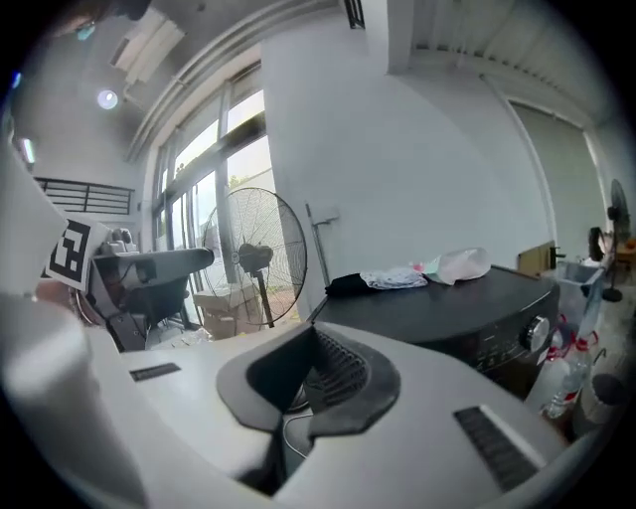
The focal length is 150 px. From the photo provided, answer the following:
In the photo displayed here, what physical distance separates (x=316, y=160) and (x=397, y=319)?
1.074 metres

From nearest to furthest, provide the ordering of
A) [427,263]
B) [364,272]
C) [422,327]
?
[422,327]
[427,263]
[364,272]

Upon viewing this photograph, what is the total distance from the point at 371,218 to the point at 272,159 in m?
0.900

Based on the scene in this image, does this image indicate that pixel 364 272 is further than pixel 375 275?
Yes

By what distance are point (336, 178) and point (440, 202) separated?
0.697 meters

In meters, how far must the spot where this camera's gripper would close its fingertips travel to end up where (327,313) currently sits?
0.300

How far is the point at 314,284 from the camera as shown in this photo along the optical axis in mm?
1011

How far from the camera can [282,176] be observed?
106.4cm

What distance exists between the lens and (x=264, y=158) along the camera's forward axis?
1477 mm

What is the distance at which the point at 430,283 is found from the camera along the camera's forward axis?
0.375 meters

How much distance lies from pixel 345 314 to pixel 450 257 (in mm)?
324

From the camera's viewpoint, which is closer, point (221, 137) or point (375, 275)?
point (375, 275)

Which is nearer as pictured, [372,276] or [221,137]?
[372,276]

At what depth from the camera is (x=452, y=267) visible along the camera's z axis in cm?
32.1

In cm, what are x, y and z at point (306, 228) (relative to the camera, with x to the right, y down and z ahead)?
(-6.8, -15.5, 101.7)

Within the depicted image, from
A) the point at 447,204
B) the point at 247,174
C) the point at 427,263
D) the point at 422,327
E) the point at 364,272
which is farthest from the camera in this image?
the point at 247,174

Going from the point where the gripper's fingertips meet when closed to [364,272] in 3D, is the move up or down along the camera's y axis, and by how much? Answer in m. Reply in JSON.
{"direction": "down", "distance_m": 0.047}

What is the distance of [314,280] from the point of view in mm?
1010

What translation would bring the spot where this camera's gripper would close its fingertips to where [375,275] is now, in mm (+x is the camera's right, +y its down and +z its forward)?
(209, 33, 387)

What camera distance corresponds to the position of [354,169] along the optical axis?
0.909m

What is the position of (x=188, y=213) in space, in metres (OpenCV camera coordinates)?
(-1.967, -0.577, 1.860)

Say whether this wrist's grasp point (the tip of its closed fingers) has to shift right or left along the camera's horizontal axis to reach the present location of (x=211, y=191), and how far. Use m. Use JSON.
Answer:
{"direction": "left", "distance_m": 1.430}

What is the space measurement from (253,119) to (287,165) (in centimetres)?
114.5

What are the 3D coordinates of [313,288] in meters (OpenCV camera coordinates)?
(-0.020, 0.262, 1.013)

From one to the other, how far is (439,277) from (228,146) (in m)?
2.390

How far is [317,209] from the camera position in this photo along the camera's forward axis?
0.996 metres

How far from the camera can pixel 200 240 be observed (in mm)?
1811
